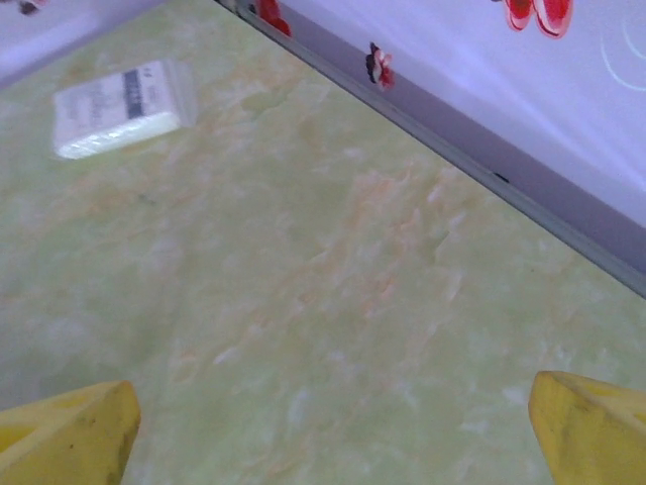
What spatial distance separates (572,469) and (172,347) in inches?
8.75

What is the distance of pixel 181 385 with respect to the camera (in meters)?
0.233

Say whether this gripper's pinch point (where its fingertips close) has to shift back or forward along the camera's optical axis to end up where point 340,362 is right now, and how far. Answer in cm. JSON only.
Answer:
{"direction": "forward", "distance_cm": 14.0}

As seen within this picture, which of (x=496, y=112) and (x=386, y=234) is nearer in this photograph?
(x=386, y=234)

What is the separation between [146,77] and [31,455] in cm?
33.6

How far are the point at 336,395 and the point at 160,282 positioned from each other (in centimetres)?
14.0

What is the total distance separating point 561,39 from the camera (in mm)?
231

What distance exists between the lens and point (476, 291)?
0.247m

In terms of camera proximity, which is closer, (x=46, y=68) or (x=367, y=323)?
(x=367, y=323)

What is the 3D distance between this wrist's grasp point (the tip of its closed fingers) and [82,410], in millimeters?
52

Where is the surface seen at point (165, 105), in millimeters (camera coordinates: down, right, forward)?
(-112, -131, 317)

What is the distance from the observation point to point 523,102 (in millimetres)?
278

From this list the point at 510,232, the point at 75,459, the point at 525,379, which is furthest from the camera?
the point at 510,232

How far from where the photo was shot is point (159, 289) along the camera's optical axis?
0.265 m

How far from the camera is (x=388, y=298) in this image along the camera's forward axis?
25.0 cm

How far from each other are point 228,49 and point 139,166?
0.154 meters

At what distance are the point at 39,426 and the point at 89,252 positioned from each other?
0.246 metres

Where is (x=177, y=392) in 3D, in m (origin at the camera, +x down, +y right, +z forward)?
(0.089, -0.088, 0.232)

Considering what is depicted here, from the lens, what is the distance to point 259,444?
8.47 inches

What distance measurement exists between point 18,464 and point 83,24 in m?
0.480

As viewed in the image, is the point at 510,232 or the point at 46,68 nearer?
the point at 510,232

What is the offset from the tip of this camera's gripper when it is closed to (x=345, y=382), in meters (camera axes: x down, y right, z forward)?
(0.044, 0.010, 0.134)

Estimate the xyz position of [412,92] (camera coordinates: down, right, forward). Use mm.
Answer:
(-139, 80, 362)

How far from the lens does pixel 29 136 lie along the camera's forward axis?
0.345 m

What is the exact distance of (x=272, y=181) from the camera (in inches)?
11.85

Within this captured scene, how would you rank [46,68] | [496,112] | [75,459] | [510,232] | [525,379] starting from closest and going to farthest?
[75,459] < [525,379] < [510,232] < [496,112] < [46,68]

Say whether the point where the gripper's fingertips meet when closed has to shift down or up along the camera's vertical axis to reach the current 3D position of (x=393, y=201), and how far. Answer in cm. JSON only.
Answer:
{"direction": "up", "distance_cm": 6.6}
